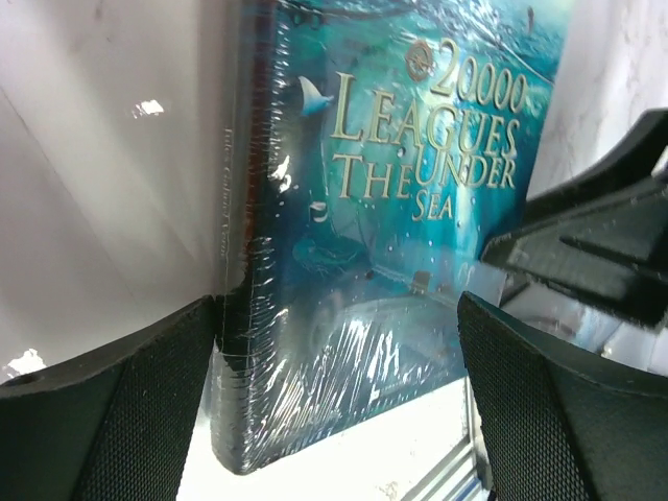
distance from camera to the spot at pixel [81, 423]: 0.070 metres
the spot at pixel [362, 334] z distance from camera: 0.162 metres
depth of the spot at pixel [543, 149]: 0.251 metres
farther from lens, the spot at pixel [627, 90] or the spot at pixel [188, 292]: the spot at pixel [627, 90]
